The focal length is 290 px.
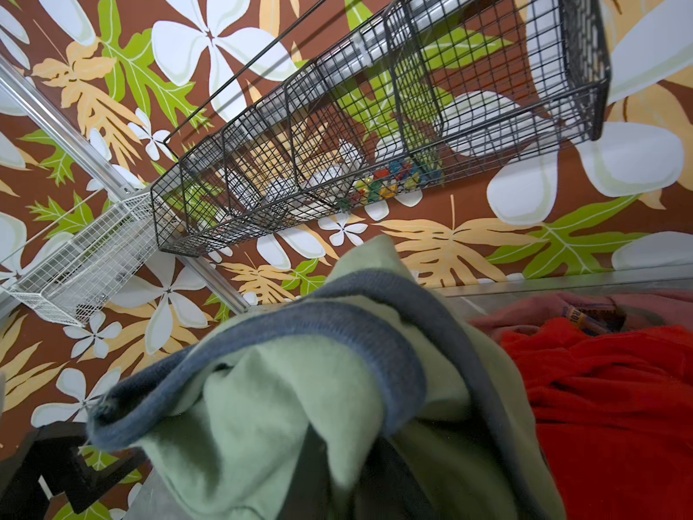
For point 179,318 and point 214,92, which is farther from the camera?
point 179,318

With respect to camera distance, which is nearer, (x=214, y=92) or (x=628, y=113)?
(x=628, y=113)

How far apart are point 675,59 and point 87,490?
59.4cm

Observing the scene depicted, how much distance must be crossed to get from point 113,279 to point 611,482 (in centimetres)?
70.2

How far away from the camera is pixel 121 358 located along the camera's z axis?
649 millimetres

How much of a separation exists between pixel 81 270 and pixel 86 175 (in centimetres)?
21.4

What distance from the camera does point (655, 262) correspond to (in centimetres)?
40.8

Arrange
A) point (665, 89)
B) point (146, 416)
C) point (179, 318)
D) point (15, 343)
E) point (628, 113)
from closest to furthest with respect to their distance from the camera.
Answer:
point (146, 416) → point (665, 89) → point (628, 113) → point (15, 343) → point (179, 318)

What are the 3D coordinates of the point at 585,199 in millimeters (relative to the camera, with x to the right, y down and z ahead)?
(302, -72, 383)

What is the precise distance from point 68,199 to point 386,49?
71.0 cm

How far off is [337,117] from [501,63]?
19.8 cm

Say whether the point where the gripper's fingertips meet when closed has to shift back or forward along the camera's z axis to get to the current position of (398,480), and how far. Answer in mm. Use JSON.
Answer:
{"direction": "back", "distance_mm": 32}

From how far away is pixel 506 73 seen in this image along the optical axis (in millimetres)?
317

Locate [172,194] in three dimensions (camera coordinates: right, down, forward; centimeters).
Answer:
(-36.5, -12.7, 59.2)

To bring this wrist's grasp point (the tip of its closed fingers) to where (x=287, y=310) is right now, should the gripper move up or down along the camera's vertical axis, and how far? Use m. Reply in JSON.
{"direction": "up", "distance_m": 0.036}

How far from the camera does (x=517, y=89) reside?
0.32 metres

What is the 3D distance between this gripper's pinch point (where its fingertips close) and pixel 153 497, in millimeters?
713

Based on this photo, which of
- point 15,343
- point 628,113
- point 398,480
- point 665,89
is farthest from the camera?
point 15,343

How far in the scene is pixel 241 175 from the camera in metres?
0.53

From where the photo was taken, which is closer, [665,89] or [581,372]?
[581,372]

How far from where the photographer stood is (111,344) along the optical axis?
2.084ft

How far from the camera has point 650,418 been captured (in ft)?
0.71

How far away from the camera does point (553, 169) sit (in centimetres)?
37.0

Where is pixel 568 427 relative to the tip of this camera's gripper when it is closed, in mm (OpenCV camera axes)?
(182, 75, 147)

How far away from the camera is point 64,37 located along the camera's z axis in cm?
44.8

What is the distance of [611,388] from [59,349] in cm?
85.3

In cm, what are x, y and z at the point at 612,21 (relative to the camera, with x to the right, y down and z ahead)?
(23.6, -20.0, 27.0)
